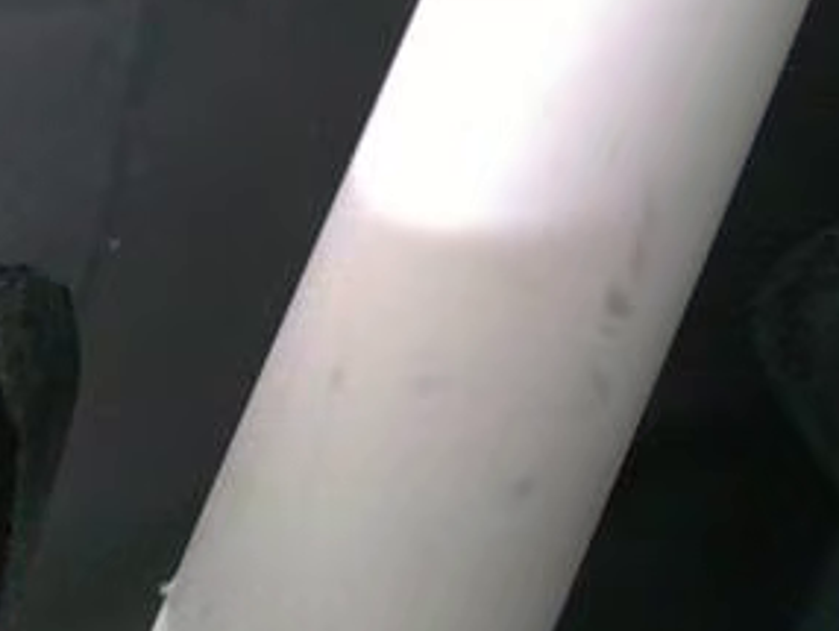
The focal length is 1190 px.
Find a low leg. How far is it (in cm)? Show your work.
Position in the image: (588, 133)
Opposite edges: (379, 97), (711, 237)
Apparent span = sqrt((711 - 379)^2 + (237 - 97)^2) = 360 px
Actual span: about 2.9 cm
Distance from the camera = focal length * actual span / apparent span = 1190 * 2.9 / 360 = 9.6 cm
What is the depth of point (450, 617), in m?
0.08
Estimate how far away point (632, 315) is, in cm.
8.5
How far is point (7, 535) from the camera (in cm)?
8.7
